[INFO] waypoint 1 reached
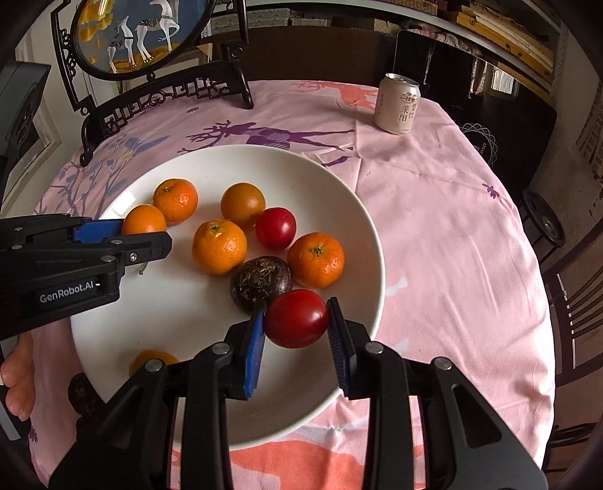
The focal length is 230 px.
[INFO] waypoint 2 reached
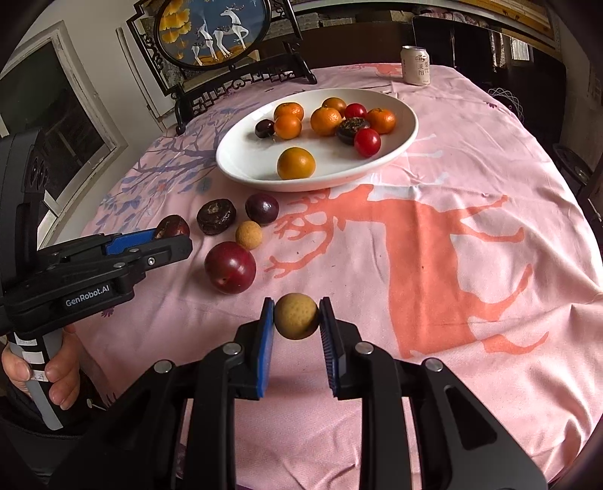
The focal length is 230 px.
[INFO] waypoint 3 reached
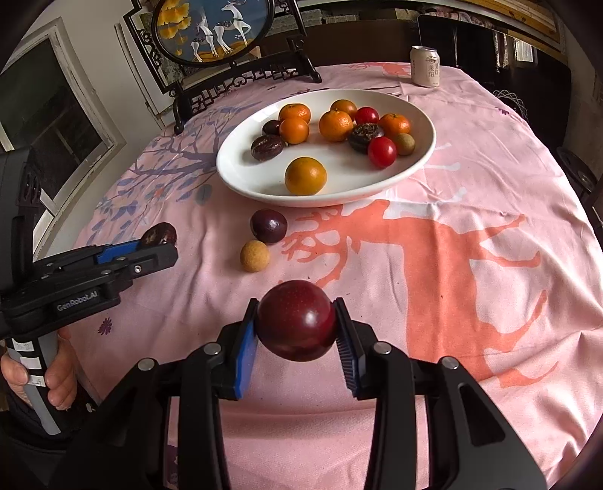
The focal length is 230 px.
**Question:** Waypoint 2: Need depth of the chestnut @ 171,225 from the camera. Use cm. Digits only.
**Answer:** 16.6

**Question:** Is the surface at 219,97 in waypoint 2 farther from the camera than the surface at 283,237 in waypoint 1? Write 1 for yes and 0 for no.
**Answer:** 1

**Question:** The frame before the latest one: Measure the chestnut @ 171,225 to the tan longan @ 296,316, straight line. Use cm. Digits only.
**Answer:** 12.7

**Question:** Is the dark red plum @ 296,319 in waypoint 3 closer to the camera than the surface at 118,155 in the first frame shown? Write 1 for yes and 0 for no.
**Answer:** 1

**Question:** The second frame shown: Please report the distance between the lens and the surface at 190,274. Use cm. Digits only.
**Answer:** 20.3

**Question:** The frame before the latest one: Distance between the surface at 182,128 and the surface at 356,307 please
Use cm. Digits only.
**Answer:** 61.9

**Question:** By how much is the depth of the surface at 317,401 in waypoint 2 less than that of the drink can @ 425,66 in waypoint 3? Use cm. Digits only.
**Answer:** 19.1

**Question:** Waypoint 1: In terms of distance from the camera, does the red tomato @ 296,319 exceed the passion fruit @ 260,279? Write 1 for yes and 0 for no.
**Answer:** 0

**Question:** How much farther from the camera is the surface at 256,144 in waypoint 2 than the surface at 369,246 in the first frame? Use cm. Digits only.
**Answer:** 15.3

